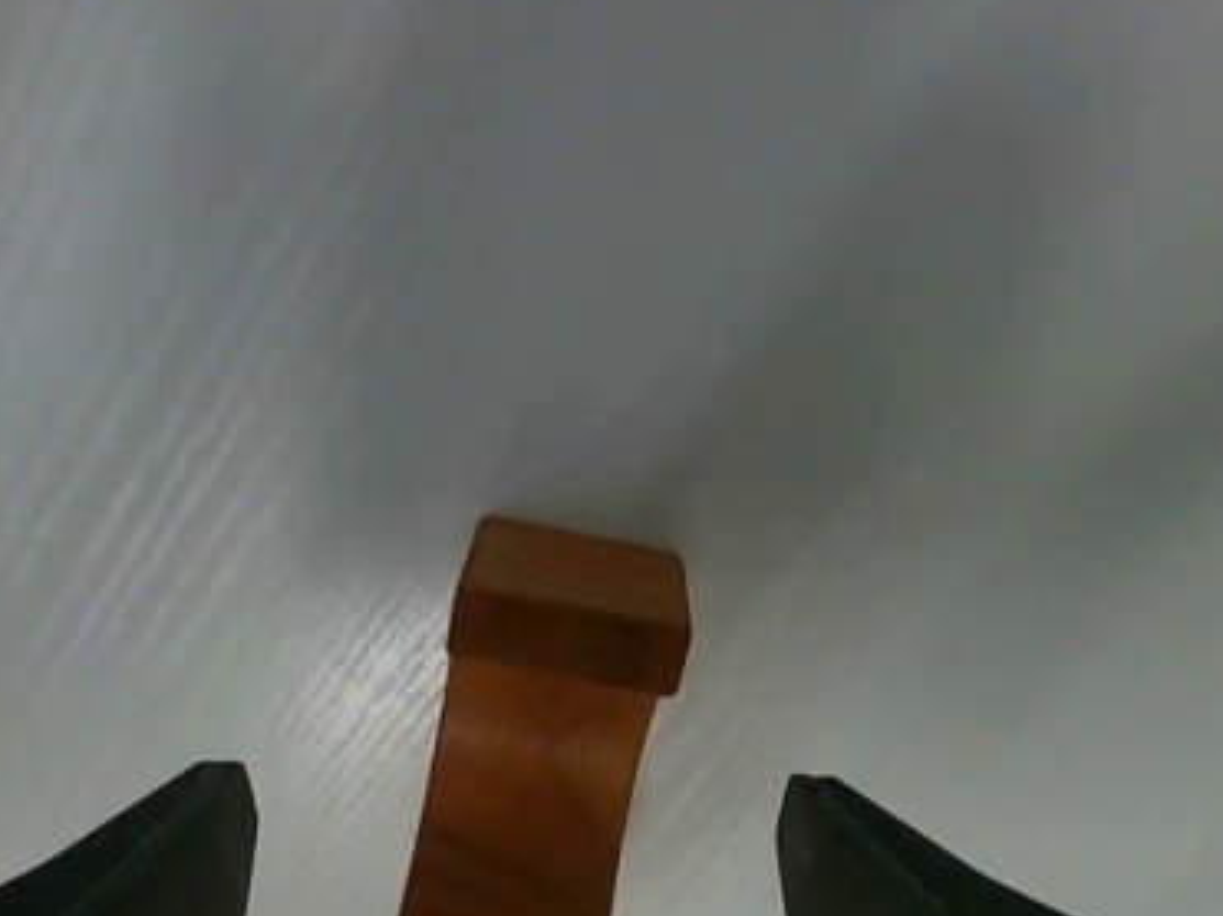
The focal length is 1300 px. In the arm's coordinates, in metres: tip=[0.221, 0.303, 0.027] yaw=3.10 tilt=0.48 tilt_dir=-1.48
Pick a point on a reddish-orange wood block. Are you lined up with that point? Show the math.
Reddish-orange wood block: at (571, 627)
Spot straight below the gripper: (519, 689)
Offset right in the picture ≈ 0.008 m
Offset up in the picture ≈ 0.015 m
Picture right, in the arm's axes = (cos(yaw), sin(yaw)) = (cos(3.10), sin(3.10)) = (-0.999, 0.042)
Picture up, in the arm's axes = (-sin(yaw), cos(yaw)) = (-0.042, -0.999)
Move = offset right * picture right + offset up * picture up = 0.008 * (-0.999, 0.042) + 0.015 * (-0.042, -0.999) = (-0.009, -0.015) m
Goal = tip + move = (0.221, 0.303) + (-0.009, -0.015) = (0.212, 0.288) m
Distance to move = sqrt((-0.009)^2 + (-0.015)^2) = 0.017 m
Lined up (within 0.02 m)? 0.017 < 0.02, so yes
